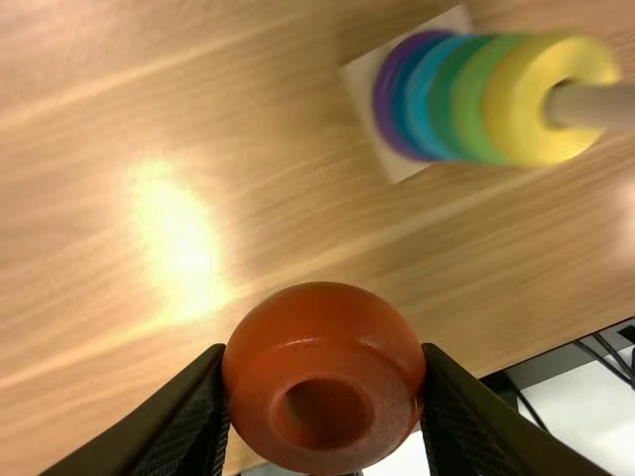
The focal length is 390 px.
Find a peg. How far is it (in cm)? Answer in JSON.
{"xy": [595, 104], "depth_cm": 12.4}
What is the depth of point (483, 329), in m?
0.36
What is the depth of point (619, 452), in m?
0.48
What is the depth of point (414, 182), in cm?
29.1
